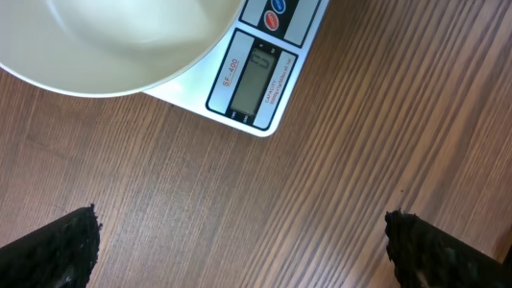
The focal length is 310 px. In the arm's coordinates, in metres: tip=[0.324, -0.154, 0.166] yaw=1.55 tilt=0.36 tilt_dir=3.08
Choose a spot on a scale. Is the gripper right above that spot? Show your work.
Scale: at (235, 87)
Spot straight below the gripper: (246, 136)
Error right in the picture ≈ -0.009 m
Error up in the picture ≈ 0.042 m
Picture right, in the arm's axes = (cos(yaw), sin(yaw)) = (cos(1.55), sin(1.55)) = (0.021, 1.000)
Picture up, in the arm's axes = (-sin(yaw), cos(yaw)) = (-1.000, 0.021)
Move = error right × picture right + error up × picture up = -0.009 × (0.021, 1.000) + 0.042 × (-1.000, 0.021) = (-0.042, -0.008) m
Target = tip + move = (0.324, -0.154) + (-0.042, -0.008) = (0.282, -0.162) m
Distance to move = √((-0.042)² + (-0.008)²) = 0.043 m
Lined up (within 0.02 m)? 0.043 ≥ 0.02, so no
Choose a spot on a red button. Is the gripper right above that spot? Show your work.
Red button: at (272, 22)
Spot straight below the gripper: (246, 136)
Error right in the picture ≈ 0.019 m
Error up in the picture ≈ 0.094 m
Picture right, in the arm's axes = (cos(yaw), sin(yaw)) = (cos(1.55), sin(1.55)) = (0.021, 1.000)
Picture up, in the arm's axes = (-sin(yaw), cos(yaw)) = (-1.000, 0.021)
Move = error right × picture right + error up × picture up = 0.019 × (0.021, 1.000) + 0.094 × (-1.000, 0.021) = (-0.094, 0.021) m
Target = tip + move = (0.324, -0.154) + (-0.094, 0.021) = (0.230, -0.133) m
Distance to move = √((-0.094)² + 0.021²) = 0.096 m
Lined up (within 0.02 m)? 0.096 ≥ 0.02, so no
